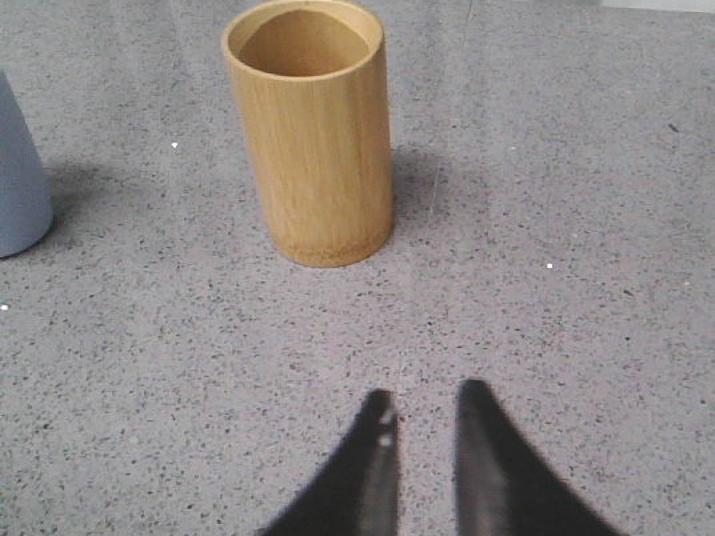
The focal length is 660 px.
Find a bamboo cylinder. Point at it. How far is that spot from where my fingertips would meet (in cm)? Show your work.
Where the fingertips would meet: pixel (439, 435), depth: about 11.7 cm
Bamboo cylinder: pixel (303, 56), depth: about 36.8 cm
Forward = object depth - fingertip depth = 36.8 - 11.7 = 25.1 cm
Right of the fingertips: about -6.9 cm
Down from the fingertips: about -14.3 cm
Straight-line distance = sqrt(forward^2 + right^2 + down^2) = sqrt(25.1^2 + (-6.9)^2 + (-14.3)^2) = 29.7 cm
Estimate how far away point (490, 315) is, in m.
0.369
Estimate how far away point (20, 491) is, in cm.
29.7
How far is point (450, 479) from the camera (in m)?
0.303
